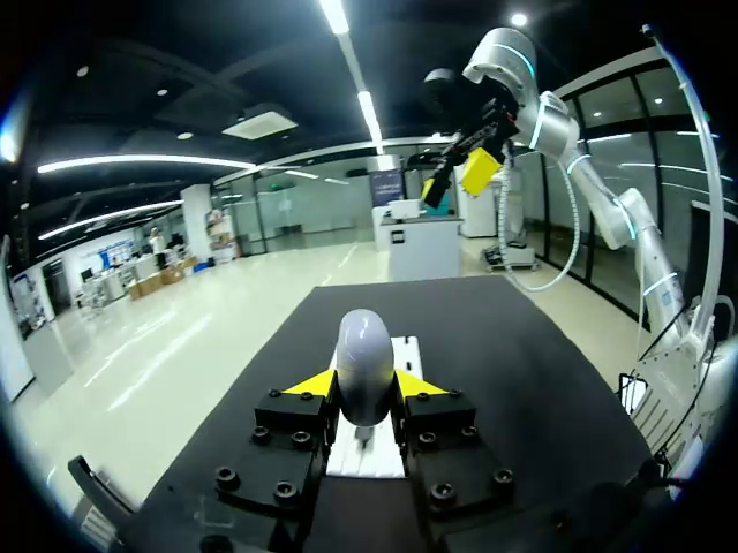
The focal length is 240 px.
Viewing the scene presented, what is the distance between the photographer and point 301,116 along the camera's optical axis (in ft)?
10.65

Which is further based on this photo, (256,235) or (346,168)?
(256,235)

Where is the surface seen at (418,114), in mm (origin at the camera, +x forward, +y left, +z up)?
(3634, -822, 3034)

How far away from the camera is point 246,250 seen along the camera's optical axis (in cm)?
554.6

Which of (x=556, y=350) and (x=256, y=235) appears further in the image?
(x=256, y=235)

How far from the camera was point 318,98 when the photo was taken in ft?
9.02

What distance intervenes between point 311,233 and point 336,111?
2.77 meters

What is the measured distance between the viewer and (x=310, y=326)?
1.901ft

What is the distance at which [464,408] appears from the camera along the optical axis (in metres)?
0.07

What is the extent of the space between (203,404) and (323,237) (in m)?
4.47

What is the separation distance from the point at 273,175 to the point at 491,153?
6.03 metres

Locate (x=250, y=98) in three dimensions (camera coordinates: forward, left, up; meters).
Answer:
(2.267, 1.642, 2.451)

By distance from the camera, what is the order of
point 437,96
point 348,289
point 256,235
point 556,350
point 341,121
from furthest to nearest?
point 256,235, point 341,121, point 348,289, point 556,350, point 437,96

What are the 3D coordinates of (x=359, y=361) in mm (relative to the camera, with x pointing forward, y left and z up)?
(86, 5, -30)

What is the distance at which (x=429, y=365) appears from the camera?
0.40m

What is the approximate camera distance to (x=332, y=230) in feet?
17.15

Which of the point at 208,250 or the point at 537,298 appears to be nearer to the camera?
the point at 537,298

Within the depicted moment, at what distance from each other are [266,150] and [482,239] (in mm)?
4885

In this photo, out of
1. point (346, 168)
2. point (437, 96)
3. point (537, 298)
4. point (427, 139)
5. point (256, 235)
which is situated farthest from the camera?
point (256, 235)

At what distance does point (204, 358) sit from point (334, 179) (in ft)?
14.77

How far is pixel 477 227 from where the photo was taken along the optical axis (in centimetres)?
428.6

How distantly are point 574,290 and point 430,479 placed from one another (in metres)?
2.83

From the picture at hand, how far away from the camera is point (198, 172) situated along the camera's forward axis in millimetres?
4238
